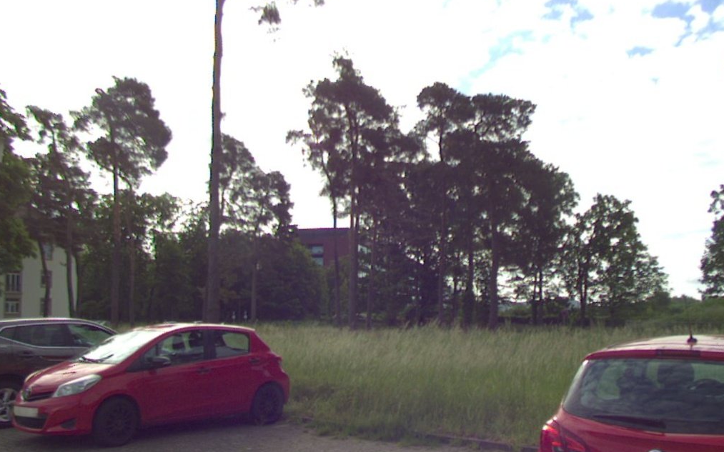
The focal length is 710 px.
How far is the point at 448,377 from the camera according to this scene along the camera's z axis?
33.1 feet

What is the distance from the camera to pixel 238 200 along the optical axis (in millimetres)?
78592

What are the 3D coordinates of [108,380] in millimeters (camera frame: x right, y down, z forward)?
(-3105, 1843, 8585)

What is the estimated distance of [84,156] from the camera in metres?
71.3

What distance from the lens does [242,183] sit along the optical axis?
79.2 meters

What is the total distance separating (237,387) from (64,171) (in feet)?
223

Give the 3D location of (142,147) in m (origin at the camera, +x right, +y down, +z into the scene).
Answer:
(-14.55, -5.01, 47.61)

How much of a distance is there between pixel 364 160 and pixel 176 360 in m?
39.3

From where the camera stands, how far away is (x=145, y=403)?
348 inches

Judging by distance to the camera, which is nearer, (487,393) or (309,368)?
(487,393)

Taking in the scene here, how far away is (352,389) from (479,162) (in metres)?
43.8

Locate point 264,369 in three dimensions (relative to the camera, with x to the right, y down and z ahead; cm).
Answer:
(-144, 207, 1041)

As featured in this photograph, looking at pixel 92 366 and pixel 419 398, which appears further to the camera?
pixel 419 398

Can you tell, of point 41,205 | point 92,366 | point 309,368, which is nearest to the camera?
point 92,366

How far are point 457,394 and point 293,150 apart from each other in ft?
193

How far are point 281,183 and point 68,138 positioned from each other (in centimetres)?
2226

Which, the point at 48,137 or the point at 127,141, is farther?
the point at 48,137

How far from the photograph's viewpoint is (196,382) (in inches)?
372

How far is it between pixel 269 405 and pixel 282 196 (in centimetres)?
6755

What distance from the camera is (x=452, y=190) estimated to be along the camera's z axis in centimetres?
5508

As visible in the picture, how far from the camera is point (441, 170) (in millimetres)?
58347

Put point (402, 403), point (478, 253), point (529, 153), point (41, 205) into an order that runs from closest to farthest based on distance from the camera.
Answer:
point (402, 403) → point (529, 153) → point (478, 253) → point (41, 205)

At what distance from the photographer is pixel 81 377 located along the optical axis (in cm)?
853
